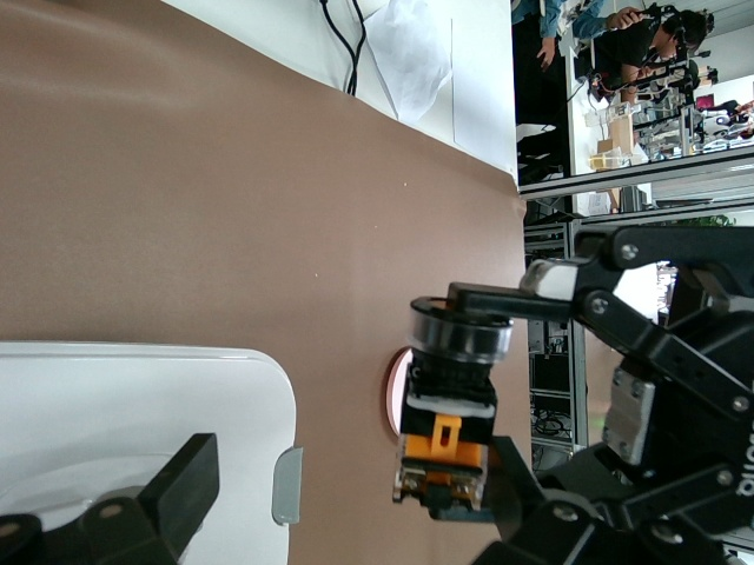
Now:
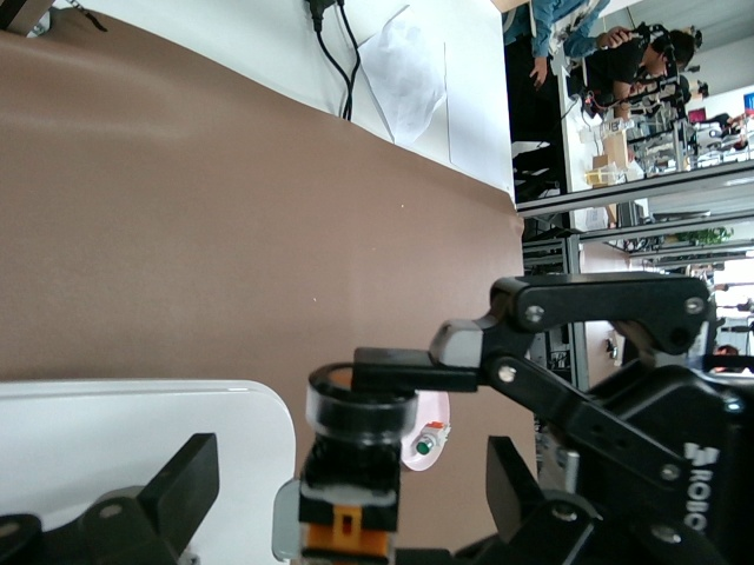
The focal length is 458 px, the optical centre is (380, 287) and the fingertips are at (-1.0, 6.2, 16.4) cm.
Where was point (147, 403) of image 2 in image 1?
[152, 367]
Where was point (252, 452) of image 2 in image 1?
[254, 421]
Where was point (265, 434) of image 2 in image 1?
[267, 405]
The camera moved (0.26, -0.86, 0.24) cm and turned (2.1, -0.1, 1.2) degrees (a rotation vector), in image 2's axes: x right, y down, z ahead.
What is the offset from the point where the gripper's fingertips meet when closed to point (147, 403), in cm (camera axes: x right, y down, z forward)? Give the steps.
Same point in image 1: (152, 367)
Lens distortion: small
Without the rotation = (152, 367) rotated by (-2.1, 0.1, -1.2) degrees = (153, 389)
Shift in y = 389 − 403 = -14 px
Pixels from centre = 389 − 287 = 102 px
Depth = (focal length × move down − pixels from centre × move ahead) / shift = (458 × (-0.86) − 102 × 0.24) / (-14) = (-393.88 − 24.48) / (-14) = -418.36 / (-14) = 29.9 cm
Right of the camera ≈ -15.4 cm
Down from the camera ≈ 7.6 cm
From the fingertips = (right, down, depth) − fingertips = (-15.4, 7.6, 29.9) − (-1.0, 6.2, 16.4) = (-14.4, 1.4, 13.5) cm
Would the fingertips close on that exact spot? no
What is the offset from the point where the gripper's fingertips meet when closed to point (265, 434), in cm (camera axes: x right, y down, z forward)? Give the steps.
Same point in image 1: (267, 405)
Lens distortion: small
Without the rotation = (267, 405) rotated by (-2.1, 0.1, -1.2) degrees = (269, 425)
Shift in y = 425 − 434 = -9 px, too small to triangulate
Depth ≈ 38.1 cm
Right of the camera = (x − centre x) × depth / focal length = (265 − 380) × 38.1 / 458 = -9.6 cm
Down from the camera = (y − centre y) × depth / focal length = (434 − 287) × 38.1 / 458 = 12.2 cm
From the fingertips = (right, down, depth) − fingertips = (-9.6, 12.2, 38.1) − (-1.0, 6.2, 16.4) = (-8.6, 6.0, 21.7) cm
Would the fingertips close on that exact spot? no
